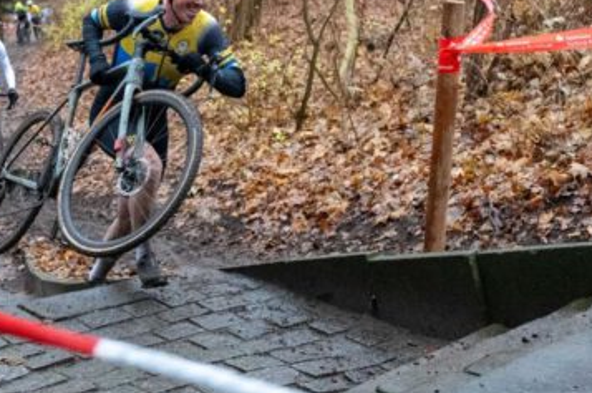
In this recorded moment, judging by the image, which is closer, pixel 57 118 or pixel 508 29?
pixel 57 118

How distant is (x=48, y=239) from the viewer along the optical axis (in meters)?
8.57

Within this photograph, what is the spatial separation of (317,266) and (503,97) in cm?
355

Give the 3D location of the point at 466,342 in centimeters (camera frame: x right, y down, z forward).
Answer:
(82, 71, 491)

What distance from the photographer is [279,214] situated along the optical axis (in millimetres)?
8176

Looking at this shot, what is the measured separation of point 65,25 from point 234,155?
20.9m

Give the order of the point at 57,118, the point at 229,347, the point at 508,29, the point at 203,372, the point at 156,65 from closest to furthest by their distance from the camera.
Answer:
1. the point at 203,372
2. the point at 229,347
3. the point at 156,65
4. the point at 57,118
5. the point at 508,29

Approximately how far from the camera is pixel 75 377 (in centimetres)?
480

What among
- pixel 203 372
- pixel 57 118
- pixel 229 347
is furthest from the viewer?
pixel 57 118

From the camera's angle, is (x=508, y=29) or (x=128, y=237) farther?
(x=508, y=29)

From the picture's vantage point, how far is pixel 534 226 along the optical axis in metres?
6.16

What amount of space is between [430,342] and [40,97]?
16.2 meters

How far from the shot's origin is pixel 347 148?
29.9 feet

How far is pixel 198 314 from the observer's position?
18.7 feet

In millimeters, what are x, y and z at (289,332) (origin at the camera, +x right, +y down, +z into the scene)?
(-41, 763, 5528)

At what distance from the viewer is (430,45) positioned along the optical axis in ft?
36.9

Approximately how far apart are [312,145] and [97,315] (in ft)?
14.7

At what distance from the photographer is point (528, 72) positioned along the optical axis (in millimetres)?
9392

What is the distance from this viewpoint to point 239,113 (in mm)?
11674

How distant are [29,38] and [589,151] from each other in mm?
33933

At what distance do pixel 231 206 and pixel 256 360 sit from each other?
3.91 metres

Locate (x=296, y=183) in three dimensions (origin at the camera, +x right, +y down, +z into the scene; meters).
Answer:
(0.00, -0.12, 8.59)

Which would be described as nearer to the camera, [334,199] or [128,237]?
[128,237]
